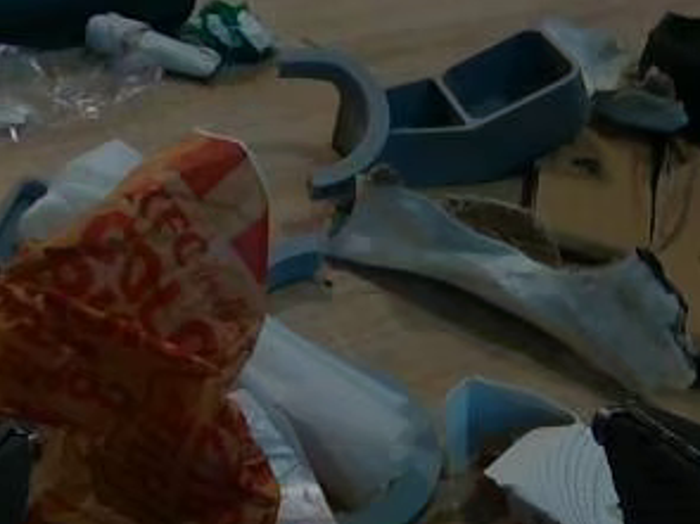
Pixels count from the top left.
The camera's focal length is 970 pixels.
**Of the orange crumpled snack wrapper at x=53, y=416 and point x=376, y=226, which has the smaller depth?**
The orange crumpled snack wrapper at x=53, y=416.

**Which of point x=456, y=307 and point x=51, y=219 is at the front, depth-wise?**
It's point x=51, y=219.

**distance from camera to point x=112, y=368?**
20.2 centimetres from the camera.

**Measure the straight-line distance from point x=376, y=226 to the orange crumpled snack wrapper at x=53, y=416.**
Best guess: 15.6 centimetres.

